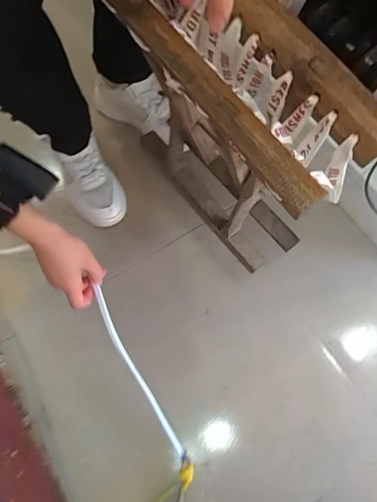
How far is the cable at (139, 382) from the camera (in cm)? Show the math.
Edge pixels: (93, 289), (182, 462)
Actual size ≈ 29.4 cm
Apparent size = √((182 − 93)² + (462 − 289)²) = 195 px
Focal length ≈ 350 px
Depth = focal length × actual size / apparent size = 350 × 29.4 / 195 = 52.8 cm
